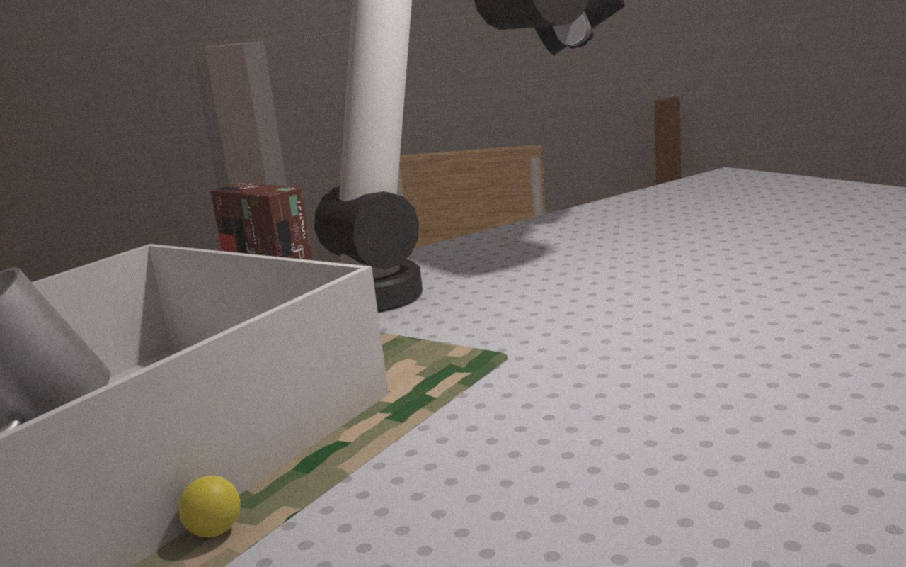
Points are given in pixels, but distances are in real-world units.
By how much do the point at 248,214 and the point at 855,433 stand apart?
0.56 meters

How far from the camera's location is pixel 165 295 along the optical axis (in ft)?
2.89

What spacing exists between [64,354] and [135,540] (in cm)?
12.8

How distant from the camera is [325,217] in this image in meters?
0.98

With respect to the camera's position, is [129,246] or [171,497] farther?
[129,246]

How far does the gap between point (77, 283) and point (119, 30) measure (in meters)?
3.47

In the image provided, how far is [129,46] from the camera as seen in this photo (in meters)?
3.87

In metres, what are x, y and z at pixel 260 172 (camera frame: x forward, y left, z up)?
(3.225, 0.742, 0.428)

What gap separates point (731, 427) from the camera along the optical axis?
2.076ft

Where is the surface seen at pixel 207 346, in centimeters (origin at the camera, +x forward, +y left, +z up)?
(57.3, 16.8, -4.3)

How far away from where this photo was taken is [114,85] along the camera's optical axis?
12.943ft

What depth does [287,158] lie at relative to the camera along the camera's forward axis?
391.5 centimetres

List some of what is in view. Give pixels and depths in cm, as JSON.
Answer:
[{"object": "ball", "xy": [209, 506], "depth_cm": 54.2}]

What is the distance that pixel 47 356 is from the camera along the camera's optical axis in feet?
1.72

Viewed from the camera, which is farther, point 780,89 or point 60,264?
point 60,264

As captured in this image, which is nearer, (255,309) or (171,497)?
(171,497)

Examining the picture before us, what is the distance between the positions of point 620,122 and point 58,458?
3.36 m

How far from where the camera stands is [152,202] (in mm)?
4105
